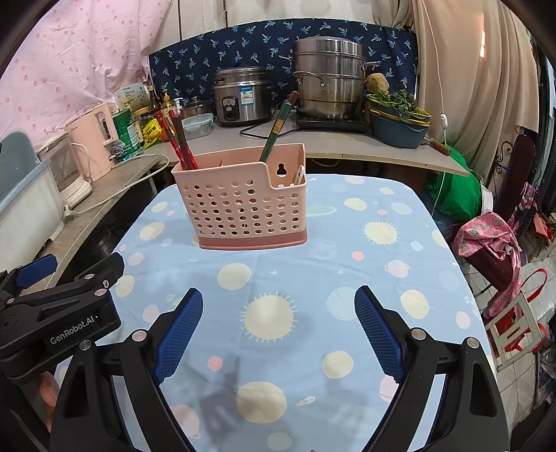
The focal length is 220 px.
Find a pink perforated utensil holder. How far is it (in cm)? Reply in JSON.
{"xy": [240, 204], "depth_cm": 29.0}
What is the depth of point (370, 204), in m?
0.414
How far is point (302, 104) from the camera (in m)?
0.699
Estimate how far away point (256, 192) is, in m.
0.278
